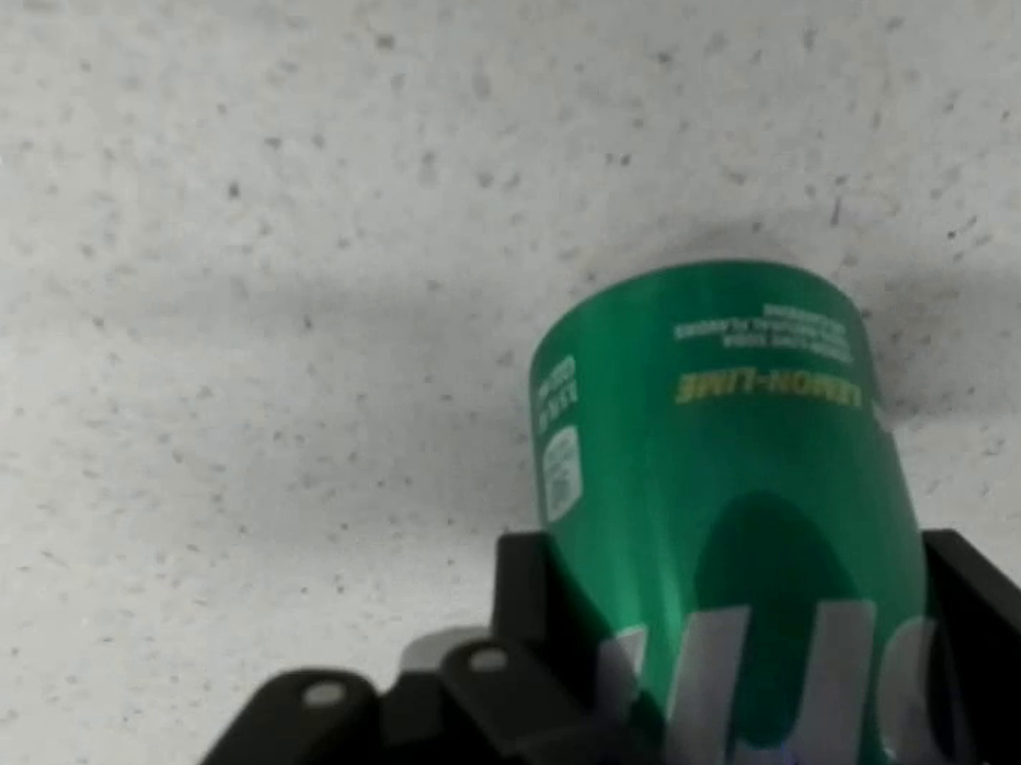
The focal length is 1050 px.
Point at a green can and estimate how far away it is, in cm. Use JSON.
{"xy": [730, 520], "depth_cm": 13.5}
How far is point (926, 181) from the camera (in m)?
0.176
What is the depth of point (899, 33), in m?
0.155
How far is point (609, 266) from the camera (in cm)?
18.2
